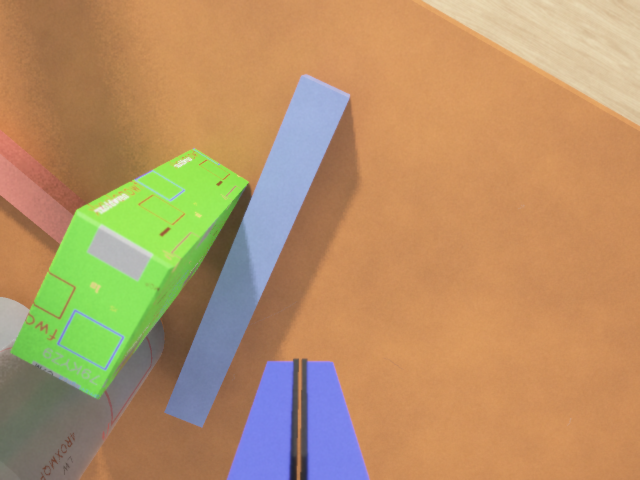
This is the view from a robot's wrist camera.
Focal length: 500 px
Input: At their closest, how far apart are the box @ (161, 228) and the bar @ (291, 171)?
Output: 0.5 cm
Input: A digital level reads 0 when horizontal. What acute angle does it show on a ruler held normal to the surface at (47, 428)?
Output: 0°
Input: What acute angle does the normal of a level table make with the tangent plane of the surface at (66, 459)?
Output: 0°
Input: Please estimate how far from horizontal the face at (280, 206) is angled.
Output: 0°
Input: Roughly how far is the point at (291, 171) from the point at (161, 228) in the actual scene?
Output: 6.8 cm
